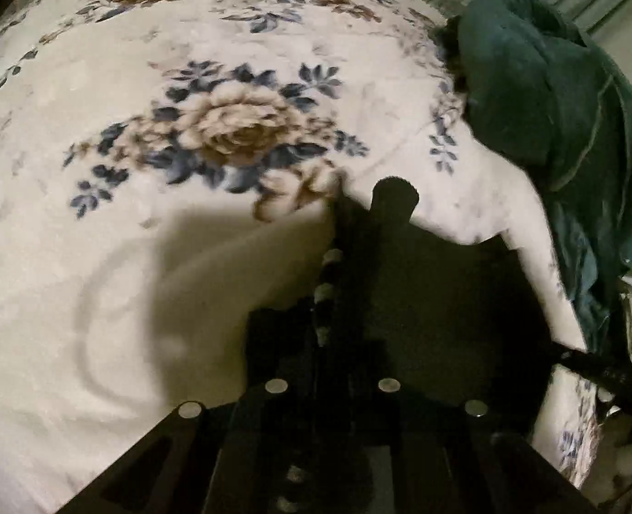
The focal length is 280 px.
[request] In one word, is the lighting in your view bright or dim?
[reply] Dim
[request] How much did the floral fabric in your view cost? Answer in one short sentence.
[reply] I can't tell its price from a photo.
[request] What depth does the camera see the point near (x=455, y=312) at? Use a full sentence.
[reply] The point near (x=455, y=312) appears at a camera distance of 20.0 centimeters.
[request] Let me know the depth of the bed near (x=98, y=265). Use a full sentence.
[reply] The bed near (x=98, y=265) appears at a camera distance of 12.7 centimeters.
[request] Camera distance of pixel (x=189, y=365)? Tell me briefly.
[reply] The camera depth at pixel (x=189, y=365) is 13.4 centimeters.
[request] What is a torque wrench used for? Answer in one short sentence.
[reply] It tightens bolts or nuts to a set torque.
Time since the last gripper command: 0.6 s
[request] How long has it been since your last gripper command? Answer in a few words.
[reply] 0.6 s
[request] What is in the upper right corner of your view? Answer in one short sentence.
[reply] It is a crumpled piece of dark green fabric.
